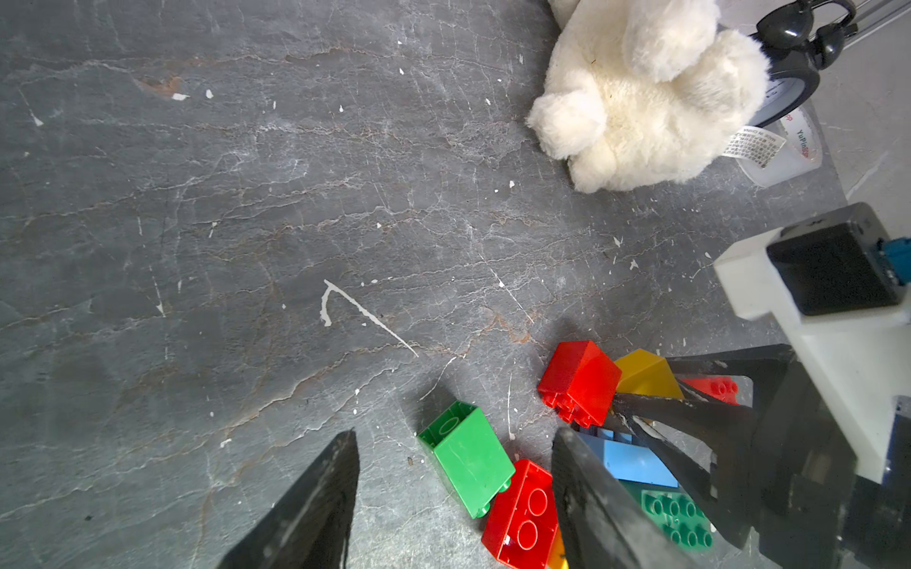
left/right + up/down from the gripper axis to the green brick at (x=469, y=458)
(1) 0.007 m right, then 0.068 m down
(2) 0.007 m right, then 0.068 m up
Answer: 1
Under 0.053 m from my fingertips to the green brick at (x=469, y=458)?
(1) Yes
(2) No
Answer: 2
